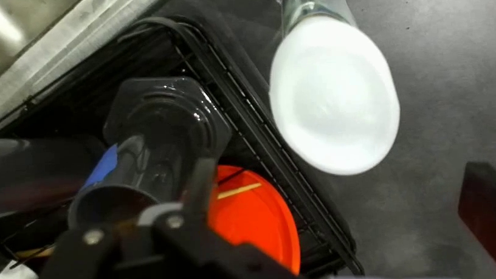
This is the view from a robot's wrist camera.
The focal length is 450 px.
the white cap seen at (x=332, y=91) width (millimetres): 49
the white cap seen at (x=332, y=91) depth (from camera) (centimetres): 17.6
